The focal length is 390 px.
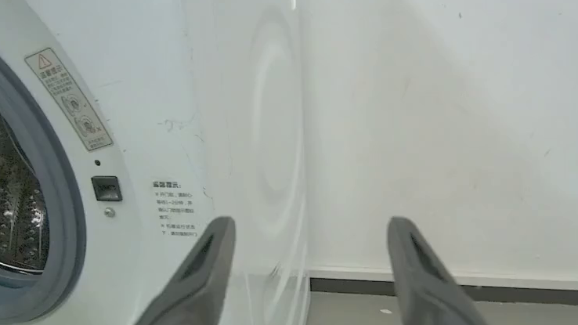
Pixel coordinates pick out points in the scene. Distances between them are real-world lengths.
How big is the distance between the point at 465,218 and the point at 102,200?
2.278 ft

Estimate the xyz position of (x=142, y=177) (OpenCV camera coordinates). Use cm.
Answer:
(-10.9, 1.1, 29.0)

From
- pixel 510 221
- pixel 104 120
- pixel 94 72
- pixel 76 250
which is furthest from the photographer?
pixel 510 221

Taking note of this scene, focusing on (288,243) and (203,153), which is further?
(288,243)

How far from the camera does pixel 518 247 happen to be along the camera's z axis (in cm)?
77.2

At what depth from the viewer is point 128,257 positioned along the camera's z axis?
0.342 metres

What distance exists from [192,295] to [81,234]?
1.050 ft

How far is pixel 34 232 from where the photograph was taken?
65.4 centimetres

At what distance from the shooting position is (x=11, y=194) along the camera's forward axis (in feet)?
2.231

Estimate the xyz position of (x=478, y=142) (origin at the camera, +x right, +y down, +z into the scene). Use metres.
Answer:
(0.362, -0.038, 0.731)

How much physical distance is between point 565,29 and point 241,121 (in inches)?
24.51

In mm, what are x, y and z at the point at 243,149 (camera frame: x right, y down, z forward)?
(-42, -11, 367)

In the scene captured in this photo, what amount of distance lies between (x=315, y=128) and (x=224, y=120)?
0.480 metres

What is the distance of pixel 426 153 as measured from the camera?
0.756 metres

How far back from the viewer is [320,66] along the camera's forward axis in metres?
0.748

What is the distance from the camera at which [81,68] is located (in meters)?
0.272

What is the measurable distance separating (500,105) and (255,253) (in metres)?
0.559

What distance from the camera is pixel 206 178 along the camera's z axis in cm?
28.3

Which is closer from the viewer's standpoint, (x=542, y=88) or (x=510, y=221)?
(x=542, y=88)

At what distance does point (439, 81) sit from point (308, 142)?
0.272 metres

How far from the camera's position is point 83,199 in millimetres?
333

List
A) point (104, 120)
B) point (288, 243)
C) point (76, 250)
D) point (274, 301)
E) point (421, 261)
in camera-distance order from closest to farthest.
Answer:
point (421, 261)
point (104, 120)
point (76, 250)
point (274, 301)
point (288, 243)

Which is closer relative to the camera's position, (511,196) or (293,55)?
(293,55)
